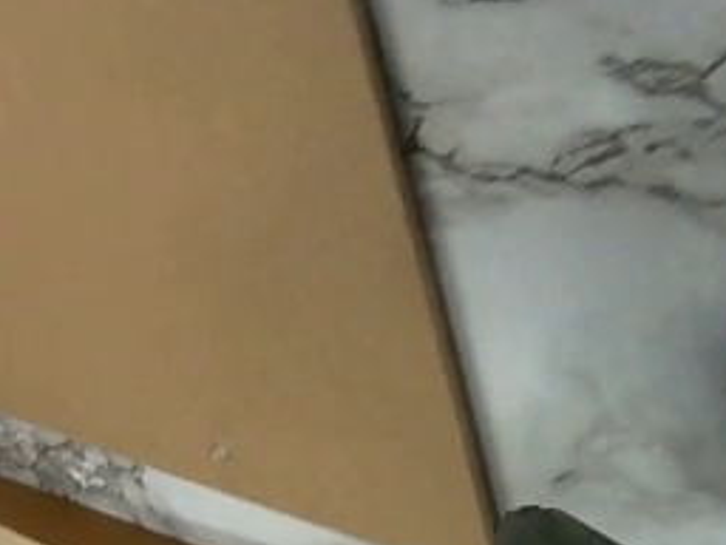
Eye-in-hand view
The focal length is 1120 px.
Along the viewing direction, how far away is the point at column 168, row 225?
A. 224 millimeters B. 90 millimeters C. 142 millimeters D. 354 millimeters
A.
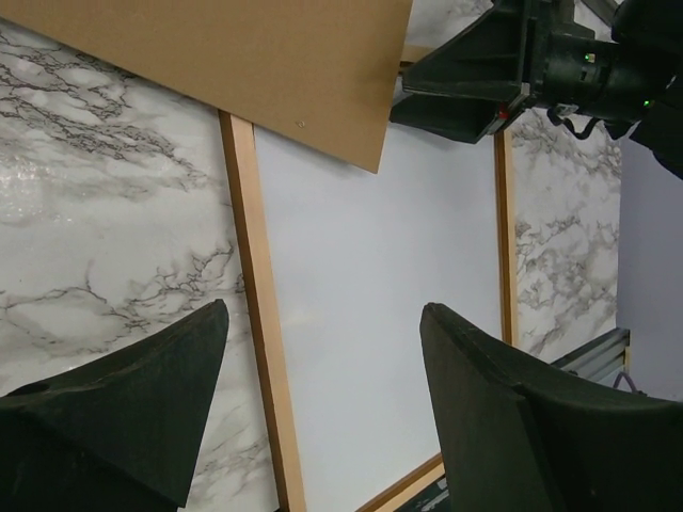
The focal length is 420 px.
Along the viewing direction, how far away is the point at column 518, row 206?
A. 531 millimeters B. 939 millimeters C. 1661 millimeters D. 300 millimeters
A.
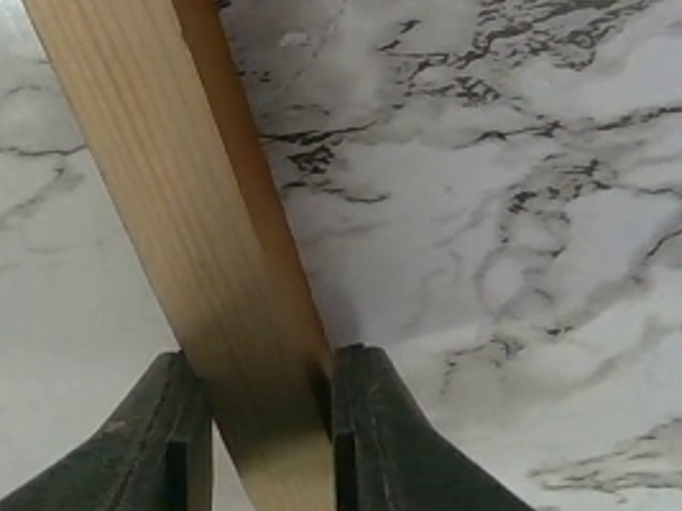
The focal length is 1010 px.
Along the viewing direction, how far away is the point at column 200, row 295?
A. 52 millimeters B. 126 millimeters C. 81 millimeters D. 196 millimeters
B.
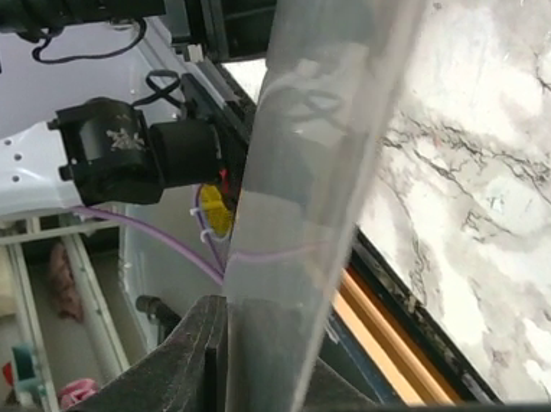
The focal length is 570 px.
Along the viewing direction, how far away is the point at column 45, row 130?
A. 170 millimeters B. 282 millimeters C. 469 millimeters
C.
